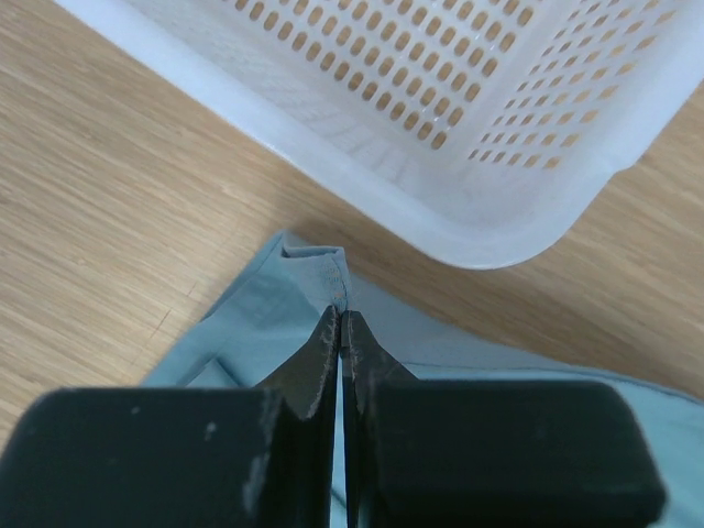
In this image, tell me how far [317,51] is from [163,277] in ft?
0.53

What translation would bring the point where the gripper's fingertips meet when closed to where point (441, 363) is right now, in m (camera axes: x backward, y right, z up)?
(-0.099, 0.054, -0.038)

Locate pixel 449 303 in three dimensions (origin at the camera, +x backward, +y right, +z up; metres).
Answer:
(-0.262, 0.058, -0.022)

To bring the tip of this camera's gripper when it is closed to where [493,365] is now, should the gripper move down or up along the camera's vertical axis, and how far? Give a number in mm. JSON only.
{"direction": "down", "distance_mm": 39}

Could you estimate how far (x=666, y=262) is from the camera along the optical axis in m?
0.25

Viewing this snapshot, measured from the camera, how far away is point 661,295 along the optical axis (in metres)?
0.26

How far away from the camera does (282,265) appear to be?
25.5 cm

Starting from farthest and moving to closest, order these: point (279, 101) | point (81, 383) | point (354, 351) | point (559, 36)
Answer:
point (81, 383)
point (559, 36)
point (279, 101)
point (354, 351)

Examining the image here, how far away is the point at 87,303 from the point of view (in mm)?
272

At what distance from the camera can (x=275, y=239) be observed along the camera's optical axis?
260 mm

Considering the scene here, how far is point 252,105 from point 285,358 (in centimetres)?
16.0

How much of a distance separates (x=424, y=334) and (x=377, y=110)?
132 mm

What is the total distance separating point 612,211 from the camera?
24.9 cm

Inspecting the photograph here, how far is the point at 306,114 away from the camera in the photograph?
0.17m

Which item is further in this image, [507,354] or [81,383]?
[81,383]

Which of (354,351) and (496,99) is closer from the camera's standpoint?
(354,351)

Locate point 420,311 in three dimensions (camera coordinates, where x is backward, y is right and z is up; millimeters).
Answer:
(-263, 41, -28)

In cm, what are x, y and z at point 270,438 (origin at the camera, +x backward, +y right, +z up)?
(-3.3, -0.6, -1.3)

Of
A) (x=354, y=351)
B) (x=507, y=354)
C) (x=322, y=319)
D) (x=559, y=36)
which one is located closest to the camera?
(x=354, y=351)

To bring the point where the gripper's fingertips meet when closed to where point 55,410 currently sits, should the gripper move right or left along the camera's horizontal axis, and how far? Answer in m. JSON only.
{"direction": "left", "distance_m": 0.019}

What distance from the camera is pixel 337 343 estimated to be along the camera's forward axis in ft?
0.37

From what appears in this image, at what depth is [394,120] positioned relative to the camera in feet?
0.80

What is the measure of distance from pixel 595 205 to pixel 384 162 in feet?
0.48

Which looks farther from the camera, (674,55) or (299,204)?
(299,204)

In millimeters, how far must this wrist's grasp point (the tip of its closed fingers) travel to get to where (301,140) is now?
64

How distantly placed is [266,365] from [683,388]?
25.7cm

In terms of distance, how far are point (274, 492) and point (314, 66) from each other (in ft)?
0.79
